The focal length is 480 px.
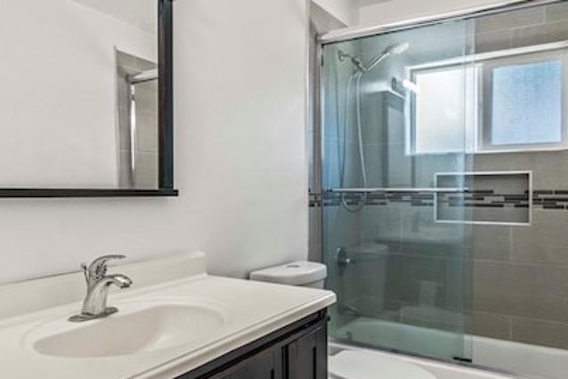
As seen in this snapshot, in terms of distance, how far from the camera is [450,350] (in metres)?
2.43

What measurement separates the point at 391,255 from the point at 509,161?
0.88 meters

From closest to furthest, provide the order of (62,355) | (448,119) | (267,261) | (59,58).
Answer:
(62,355) < (59,58) < (267,261) < (448,119)

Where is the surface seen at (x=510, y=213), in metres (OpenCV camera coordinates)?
(1.29, 0.14, 2.91)

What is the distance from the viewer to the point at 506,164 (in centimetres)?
292

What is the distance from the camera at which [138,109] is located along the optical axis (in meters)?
1.48

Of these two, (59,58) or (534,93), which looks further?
(534,93)

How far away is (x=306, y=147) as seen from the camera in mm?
2564

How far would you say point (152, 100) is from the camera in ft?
5.02

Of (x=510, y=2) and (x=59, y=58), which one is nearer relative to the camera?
(x=59, y=58)

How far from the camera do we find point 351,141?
281cm

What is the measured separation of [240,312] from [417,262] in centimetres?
173

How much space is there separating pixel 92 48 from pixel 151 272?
2.27 ft

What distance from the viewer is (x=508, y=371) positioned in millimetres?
2216

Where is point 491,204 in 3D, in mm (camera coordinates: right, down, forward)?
(1196, 94, 2945)

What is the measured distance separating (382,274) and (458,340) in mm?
517

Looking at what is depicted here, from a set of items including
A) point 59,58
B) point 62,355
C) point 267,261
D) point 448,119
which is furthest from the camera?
point 448,119

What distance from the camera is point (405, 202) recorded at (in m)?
2.74

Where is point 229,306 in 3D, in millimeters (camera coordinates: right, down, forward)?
(-150, 315, 1275)

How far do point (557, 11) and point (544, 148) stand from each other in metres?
0.74

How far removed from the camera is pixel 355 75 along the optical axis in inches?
109

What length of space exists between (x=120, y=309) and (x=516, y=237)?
7.88 ft

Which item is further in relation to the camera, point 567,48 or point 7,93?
point 567,48
